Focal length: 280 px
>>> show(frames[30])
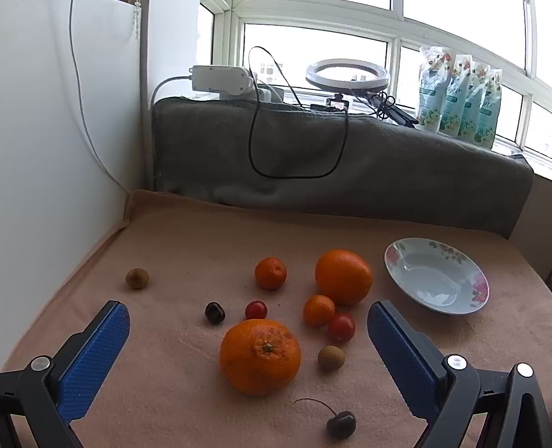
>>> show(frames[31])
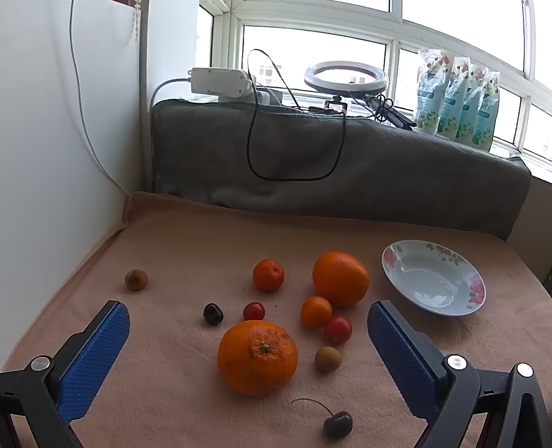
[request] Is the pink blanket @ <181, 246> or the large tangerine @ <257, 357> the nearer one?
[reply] large tangerine
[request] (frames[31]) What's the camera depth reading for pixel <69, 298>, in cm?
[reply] 28.2
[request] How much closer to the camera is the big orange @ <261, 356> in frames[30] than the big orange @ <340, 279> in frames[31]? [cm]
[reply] 11.2
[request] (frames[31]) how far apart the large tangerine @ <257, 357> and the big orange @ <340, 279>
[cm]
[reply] 15.0
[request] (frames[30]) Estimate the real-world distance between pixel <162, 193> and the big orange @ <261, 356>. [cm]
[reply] 36.2
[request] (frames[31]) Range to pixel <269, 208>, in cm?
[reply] 50.5
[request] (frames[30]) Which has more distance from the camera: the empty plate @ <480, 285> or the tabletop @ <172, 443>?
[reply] empty plate
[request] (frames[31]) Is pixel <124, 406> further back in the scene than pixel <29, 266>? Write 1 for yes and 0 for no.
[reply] 0
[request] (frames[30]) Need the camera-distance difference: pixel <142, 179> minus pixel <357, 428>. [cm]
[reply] 30.4
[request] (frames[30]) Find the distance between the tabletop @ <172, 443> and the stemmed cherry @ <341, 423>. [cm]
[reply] 14.0
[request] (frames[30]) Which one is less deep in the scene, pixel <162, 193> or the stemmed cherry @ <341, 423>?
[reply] stemmed cherry @ <341, 423>
